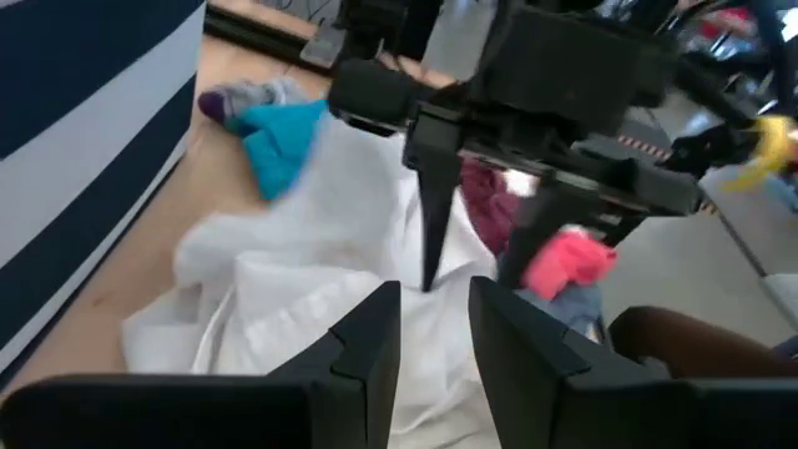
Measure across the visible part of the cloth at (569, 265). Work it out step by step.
True size ≈ 8.5 cm
Endpoints: (540, 295), (594, 240)
Size in pixels = √((594 - 540)² + (295 - 240)²) = 77 px
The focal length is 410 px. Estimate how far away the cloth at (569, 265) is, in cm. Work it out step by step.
Depth = focal length × true size / size in pixels = 410 × 8.5 / 77 = 45.3 cm
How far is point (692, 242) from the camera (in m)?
2.215
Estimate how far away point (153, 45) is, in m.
0.278
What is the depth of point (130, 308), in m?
0.309
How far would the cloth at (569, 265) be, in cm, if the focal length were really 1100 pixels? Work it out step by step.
Depth = focal length × true size / size in pixels = 1100 × 8.5 / 77 = 121.4 cm
